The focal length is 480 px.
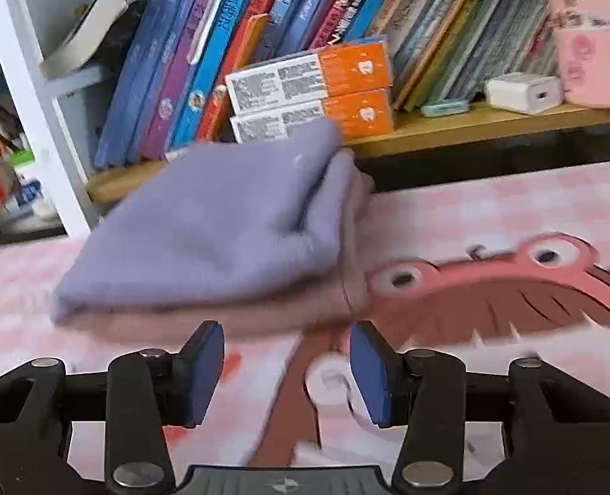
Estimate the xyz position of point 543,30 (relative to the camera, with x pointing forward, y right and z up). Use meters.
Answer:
(0.381, 0.222, 0.194)

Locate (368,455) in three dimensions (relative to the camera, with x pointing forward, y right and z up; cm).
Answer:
(18.1, 2.5, -8.2)

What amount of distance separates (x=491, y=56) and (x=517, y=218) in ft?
0.603

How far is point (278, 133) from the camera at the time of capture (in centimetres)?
43.9

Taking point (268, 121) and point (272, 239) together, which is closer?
point (272, 239)

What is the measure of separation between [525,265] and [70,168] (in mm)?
455

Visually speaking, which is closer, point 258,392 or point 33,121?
point 258,392

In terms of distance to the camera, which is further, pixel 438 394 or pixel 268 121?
pixel 268 121

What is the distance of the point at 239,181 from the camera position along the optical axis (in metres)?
0.343

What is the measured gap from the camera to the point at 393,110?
1.439ft

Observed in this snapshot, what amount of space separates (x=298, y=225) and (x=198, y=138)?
11.39 inches

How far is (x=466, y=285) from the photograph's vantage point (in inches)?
10.36

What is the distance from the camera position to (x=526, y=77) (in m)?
0.374

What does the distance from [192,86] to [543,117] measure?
0.350 m

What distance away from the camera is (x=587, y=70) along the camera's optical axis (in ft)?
1.081

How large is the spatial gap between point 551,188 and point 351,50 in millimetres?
197

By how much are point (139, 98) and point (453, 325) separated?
43.6 cm

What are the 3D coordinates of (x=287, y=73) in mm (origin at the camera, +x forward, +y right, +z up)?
(409, -14, 151)

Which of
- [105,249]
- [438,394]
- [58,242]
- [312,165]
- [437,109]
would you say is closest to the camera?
[438,394]

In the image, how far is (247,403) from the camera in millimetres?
224

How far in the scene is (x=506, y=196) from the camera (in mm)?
341

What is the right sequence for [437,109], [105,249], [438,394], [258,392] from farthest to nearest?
[437,109] → [105,249] → [258,392] → [438,394]

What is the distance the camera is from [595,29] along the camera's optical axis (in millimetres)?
306
